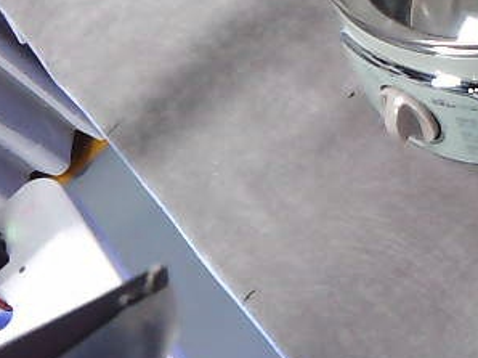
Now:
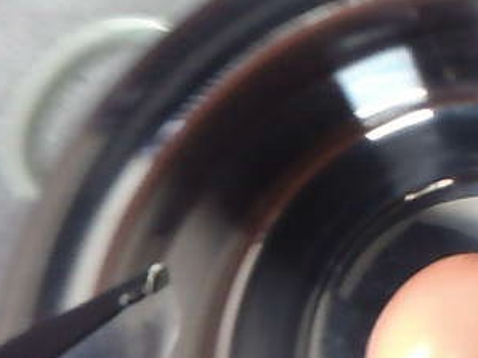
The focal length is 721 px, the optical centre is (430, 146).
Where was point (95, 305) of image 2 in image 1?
on the gripper
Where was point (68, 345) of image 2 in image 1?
on the gripper
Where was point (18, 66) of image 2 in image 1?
out of view
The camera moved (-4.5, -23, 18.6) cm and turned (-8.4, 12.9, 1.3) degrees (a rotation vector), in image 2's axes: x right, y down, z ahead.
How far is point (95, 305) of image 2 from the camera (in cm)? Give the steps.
In image 1: it moves with the camera, so can't triangulate
Depth: about 11.0 cm
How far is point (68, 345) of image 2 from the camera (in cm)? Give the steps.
In image 1: it moves with the camera, so can't triangulate
Depth: about 9.7 cm
